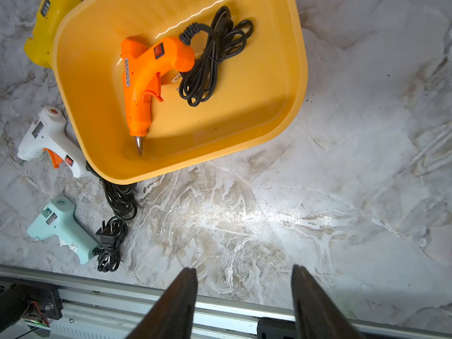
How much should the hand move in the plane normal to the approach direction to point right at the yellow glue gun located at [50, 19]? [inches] The gripper should go 9.6 in left and 5.4 in up.
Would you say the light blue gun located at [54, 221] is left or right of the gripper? Easy: left.
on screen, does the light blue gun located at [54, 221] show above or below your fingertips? In the image, the light blue gun located at [54, 221] is above the fingertips.
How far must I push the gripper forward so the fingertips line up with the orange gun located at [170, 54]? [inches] Estimated 5.6 in.
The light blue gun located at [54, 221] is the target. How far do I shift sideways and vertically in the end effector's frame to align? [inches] The sideways and vertical offset from the gripper's axis to the light blue gun located at [54, 221] is 12.4 in left and 4.8 in down.
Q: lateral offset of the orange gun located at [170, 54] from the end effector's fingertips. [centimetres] 7.2 cm left.
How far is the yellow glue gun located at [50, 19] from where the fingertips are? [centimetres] 35.7 cm, roughly.
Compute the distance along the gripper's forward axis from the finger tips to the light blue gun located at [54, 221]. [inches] 6.9 in.
